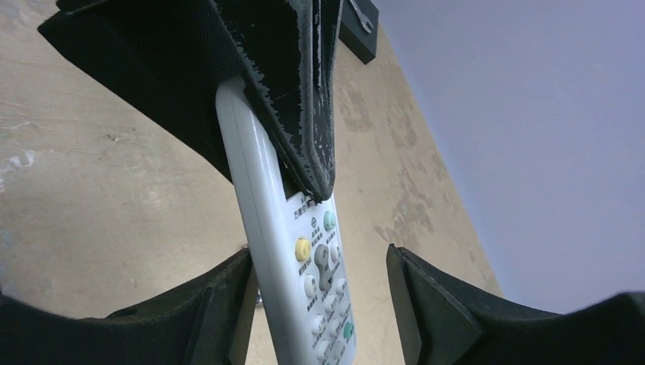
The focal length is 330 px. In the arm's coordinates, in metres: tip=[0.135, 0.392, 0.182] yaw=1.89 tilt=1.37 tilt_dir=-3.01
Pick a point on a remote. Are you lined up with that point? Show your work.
Remote: at (278, 212)
Where the gripper would land if it went straight down: (324, 245)
Offset right in the image ≈ -0.044 m
Offset up in the image ≈ -0.005 m (measured in the arm's xy plane; from this camera angle, the point appears above the landing spot)
Image right, in the arm's axes = (cos(yaw), sin(yaw)) = (cos(1.89), sin(1.89)) = (-0.314, 0.949)
Image up, in the arm's axes = (-sin(yaw), cos(yaw)) = (-0.949, -0.314)
Move = offset right × image right + offset up × image up = -0.044 × (-0.314, 0.949) + (-0.005) × (-0.949, -0.314) = (0.019, -0.040) m
New position = tip + move = (0.135, 0.392) + (0.019, -0.040) = (0.154, 0.352) m
Distance to move = √(0.019² + (-0.040)²) = 0.044 m
Lined up (within 0.02 m)? 0.044 ≥ 0.02, so no
